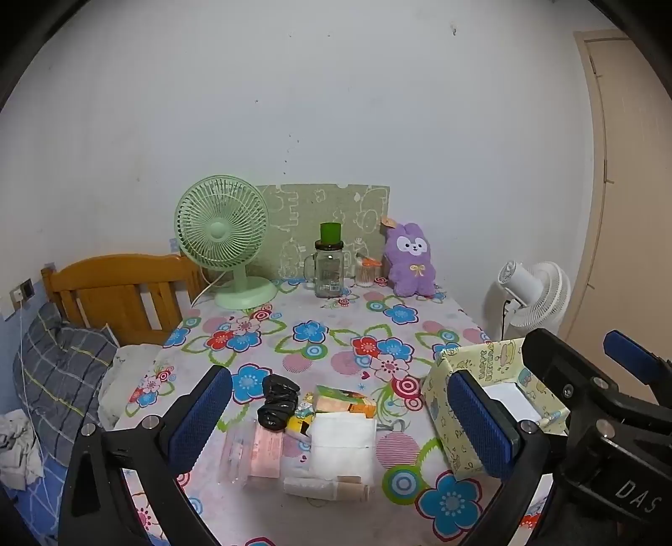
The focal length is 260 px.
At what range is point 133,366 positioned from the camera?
1.597 feet

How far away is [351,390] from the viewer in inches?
15.24

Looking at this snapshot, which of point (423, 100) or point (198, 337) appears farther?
point (423, 100)

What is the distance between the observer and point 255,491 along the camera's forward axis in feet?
0.73

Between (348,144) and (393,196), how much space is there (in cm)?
20.3

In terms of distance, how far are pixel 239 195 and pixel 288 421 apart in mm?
422

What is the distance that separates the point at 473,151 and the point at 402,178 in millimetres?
279

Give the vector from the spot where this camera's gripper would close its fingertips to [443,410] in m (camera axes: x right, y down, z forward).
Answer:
(0.131, 0.110, 0.150)

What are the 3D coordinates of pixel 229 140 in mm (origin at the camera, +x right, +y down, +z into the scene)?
(-306, -430, 589)

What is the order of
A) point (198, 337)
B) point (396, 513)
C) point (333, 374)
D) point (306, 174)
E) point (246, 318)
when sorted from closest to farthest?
point (396, 513) < point (333, 374) < point (198, 337) < point (246, 318) < point (306, 174)

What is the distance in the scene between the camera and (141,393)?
32.7cm

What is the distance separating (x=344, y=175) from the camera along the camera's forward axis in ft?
2.22

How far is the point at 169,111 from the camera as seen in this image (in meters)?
0.50

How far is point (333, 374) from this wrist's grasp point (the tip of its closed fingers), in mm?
305

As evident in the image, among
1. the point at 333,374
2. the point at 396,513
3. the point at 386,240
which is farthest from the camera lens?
the point at 386,240

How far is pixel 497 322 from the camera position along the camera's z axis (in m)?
0.97

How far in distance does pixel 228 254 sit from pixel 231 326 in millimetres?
157

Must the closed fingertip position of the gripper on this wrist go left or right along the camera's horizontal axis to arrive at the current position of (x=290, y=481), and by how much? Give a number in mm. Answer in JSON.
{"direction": "left", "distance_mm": 52}

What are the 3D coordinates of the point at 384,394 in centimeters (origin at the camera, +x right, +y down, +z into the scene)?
(7.1, 15.6, 37.7)

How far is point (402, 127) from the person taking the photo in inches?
24.65

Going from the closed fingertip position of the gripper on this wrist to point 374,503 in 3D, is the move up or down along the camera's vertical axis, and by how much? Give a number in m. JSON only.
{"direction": "down", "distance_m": 0.200}

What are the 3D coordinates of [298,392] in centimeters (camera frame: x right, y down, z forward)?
(-6.2, 15.3, 38.0)

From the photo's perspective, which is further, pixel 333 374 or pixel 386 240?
pixel 386 240

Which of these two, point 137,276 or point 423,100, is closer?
point 423,100

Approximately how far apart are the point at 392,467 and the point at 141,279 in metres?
0.88

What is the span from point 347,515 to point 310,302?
505 millimetres

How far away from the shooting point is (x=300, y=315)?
0.59 m
